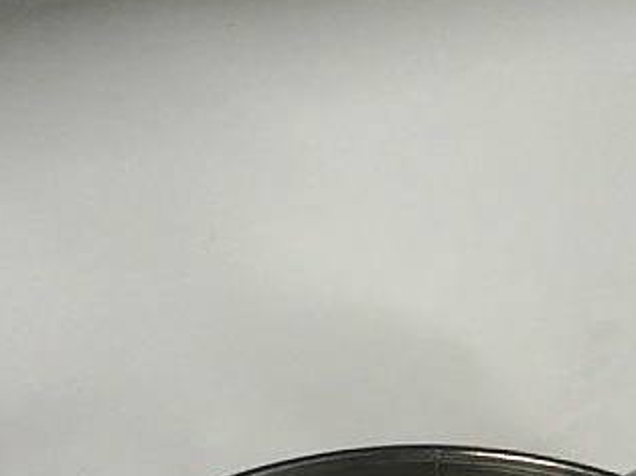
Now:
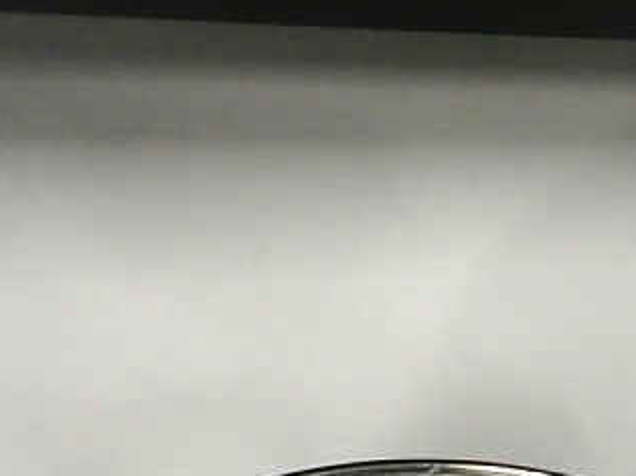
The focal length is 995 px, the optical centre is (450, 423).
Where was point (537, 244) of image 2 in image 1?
[142, 128]
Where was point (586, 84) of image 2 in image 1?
out of view
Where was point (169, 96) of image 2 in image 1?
out of view
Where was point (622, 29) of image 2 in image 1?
out of view
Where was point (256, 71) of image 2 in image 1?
out of view
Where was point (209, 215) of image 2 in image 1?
out of view
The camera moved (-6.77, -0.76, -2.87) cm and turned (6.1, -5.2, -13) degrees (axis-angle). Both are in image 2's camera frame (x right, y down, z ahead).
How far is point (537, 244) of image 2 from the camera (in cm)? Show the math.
Same point in image 1: (142, 128)
Lens distortion: small
With the camera's turn undone = (142, 128) rotated by (-6.1, 5.2, 13) degrees = (303, 196)
Disparity in x = 303 - 537 = -234 px
Pixels from centre = 303 - 450 = -147 px
Depth = (focal length · move right - pixels from centre · move ahead) / disparity = (995 · (-6.77) - (-147) · (-2.87)) / (-234) = (-6736.15 - 421.89) / (-234) = -7158.04 / (-234) = 30.6 cm
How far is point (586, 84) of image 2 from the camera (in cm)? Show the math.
Same point in image 1: out of view, so can't triangulate
Estimated depth ≈ 28.5 cm
